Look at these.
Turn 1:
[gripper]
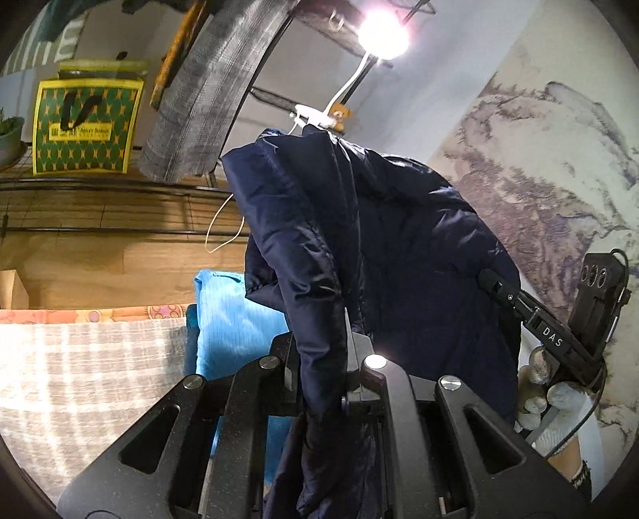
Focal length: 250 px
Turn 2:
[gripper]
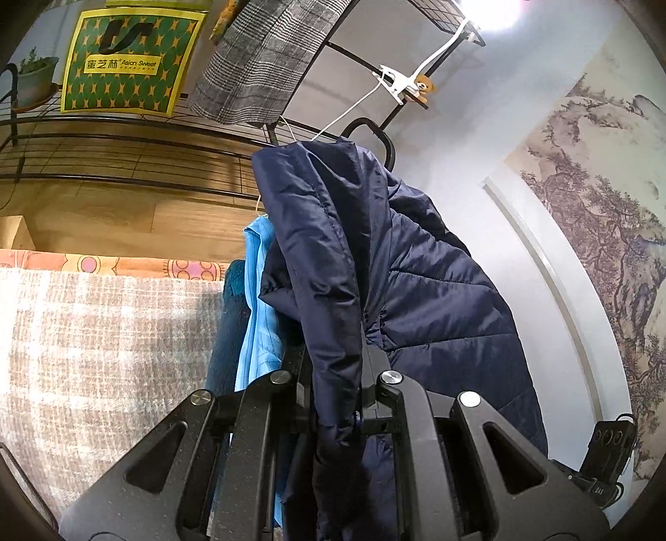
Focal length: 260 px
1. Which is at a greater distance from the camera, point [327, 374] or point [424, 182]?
Point [424, 182].
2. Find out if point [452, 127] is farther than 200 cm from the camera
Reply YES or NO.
NO.
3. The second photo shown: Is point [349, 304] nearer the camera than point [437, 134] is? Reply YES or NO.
YES.
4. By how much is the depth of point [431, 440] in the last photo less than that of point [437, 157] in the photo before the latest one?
80.0 cm.
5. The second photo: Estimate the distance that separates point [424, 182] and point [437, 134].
~23.6 cm.
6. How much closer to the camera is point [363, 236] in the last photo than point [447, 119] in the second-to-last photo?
66.9 cm.
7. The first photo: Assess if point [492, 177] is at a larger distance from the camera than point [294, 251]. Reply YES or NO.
YES.
